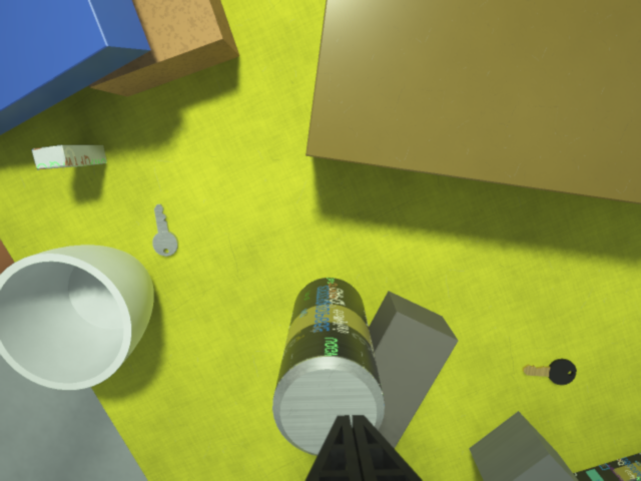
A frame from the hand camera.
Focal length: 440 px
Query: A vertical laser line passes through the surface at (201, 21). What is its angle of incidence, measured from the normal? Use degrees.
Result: 0
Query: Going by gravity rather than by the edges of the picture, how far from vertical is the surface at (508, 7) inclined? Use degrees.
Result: 90
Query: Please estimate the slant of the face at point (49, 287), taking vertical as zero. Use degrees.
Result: 15
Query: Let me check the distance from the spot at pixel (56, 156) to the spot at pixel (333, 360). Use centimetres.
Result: 20.5
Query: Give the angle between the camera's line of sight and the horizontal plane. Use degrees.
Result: 78
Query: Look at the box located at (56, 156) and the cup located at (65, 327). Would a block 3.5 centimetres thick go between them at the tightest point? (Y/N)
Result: Y
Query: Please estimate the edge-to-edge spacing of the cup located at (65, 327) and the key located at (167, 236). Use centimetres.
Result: 1.4
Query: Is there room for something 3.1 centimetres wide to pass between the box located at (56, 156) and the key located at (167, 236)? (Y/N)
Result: Y
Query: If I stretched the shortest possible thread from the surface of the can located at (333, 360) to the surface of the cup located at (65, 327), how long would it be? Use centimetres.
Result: 9.5
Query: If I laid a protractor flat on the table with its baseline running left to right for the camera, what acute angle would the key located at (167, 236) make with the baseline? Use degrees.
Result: 86
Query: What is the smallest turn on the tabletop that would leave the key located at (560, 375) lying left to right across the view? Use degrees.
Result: 6
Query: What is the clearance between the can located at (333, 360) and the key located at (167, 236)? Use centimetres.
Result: 9.5
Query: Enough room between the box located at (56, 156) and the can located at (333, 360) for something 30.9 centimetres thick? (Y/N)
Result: N
